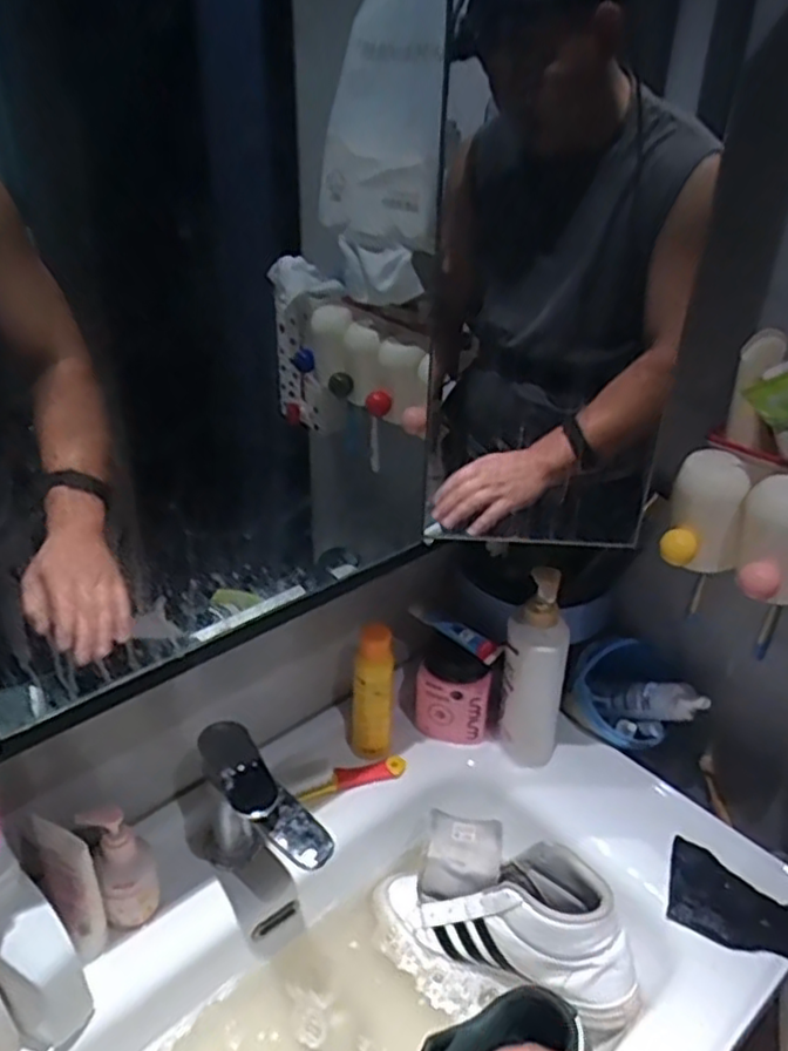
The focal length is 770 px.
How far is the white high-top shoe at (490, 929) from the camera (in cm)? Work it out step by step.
Opposite edges: (377, 914), (619, 916)
Real size parallel to the image plane ~ 23.9 cm
Size in the image = sqrt((619 - 377)**2 + (916 - 914)**2) = 242 px
Distance from the camera = focal length * real size / size in the image = 770 * 23.9 / 242 = 76.0 cm
